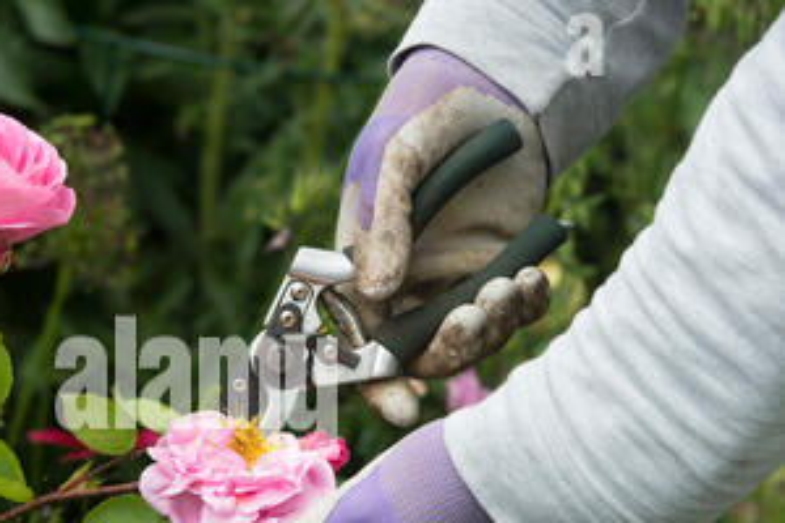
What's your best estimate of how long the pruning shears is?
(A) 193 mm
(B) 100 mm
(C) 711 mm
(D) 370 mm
(A) 193 mm
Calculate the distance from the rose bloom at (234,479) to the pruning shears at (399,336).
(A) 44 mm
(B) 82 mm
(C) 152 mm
(C) 152 mm
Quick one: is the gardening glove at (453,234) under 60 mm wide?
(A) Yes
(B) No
(B) No
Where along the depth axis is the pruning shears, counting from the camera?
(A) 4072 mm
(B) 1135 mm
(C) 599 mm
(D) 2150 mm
(B) 1135 mm
